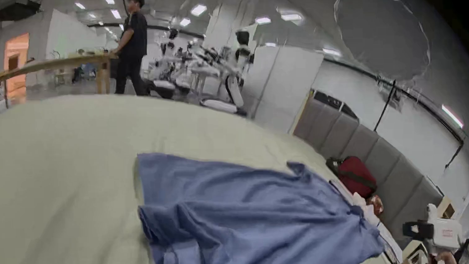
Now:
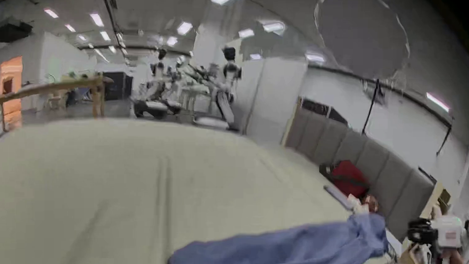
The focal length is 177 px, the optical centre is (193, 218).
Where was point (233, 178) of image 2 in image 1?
[231, 160]
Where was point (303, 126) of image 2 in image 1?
[313, 117]
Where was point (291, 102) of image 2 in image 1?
[303, 93]
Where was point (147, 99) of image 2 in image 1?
[155, 78]
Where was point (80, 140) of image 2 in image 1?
[78, 115]
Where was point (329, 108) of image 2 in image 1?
[341, 103]
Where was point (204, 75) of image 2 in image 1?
[215, 57]
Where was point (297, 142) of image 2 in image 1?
[306, 133]
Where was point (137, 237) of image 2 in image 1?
[116, 214]
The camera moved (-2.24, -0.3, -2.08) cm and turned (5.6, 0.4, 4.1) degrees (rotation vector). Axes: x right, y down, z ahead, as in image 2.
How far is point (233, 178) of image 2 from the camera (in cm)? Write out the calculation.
Match in image 1: (231, 160)
Lens distortion: small
Without the rotation = (231, 160) rotated by (-5.6, -0.4, -4.1) degrees = (225, 176)
Shift in x = 225 - 233 = -8 px, too small to triangulate
Estimated depth: about 45.5 cm
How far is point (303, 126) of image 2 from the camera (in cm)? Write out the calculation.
Match in image 1: (313, 117)
Lens distortion: too large to triangulate
Estimated depth: about 102.3 cm
